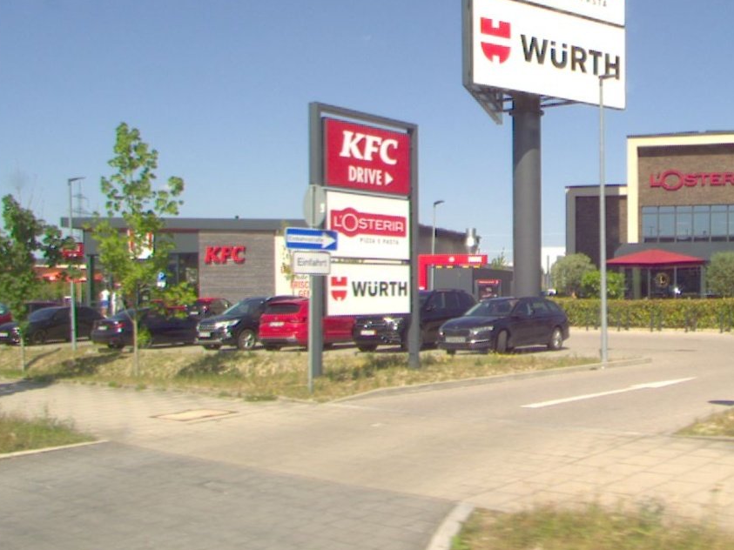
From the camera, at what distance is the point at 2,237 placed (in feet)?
84.7

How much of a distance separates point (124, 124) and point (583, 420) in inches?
645

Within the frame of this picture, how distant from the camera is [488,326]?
2114 cm

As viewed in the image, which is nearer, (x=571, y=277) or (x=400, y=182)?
(x=400, y=182)

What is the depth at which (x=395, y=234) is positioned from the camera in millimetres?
15803

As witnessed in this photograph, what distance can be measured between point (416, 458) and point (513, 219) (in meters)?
28.8

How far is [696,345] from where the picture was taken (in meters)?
24.0

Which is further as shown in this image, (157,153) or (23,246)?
(23,246)

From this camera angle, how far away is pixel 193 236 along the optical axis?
59.9 m

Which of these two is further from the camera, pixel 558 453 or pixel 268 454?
pixel 268 454

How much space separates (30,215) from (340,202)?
14029mm

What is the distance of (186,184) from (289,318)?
5595 millimetres

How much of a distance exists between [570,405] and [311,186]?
6.07 meters

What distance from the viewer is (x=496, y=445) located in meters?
8.10

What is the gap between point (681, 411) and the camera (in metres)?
9.73

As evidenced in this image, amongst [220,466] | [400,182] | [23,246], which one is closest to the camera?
[220,466]

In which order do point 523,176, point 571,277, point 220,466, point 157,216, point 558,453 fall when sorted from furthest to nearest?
point 571,277 → point 523,176 → point 157,216 → point 220,466 → point 558,453

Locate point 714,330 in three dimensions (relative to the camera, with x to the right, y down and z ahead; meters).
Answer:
(12.75, 1.94, 29.80)

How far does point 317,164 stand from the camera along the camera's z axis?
47.7ft

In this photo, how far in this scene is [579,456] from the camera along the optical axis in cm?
730

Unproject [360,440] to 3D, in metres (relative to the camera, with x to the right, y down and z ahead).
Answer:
(-0.06, 1.63, 8.91)

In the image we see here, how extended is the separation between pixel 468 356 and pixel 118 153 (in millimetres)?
9562

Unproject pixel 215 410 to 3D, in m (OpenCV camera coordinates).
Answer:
(-1.92, 1.71, 11.81)
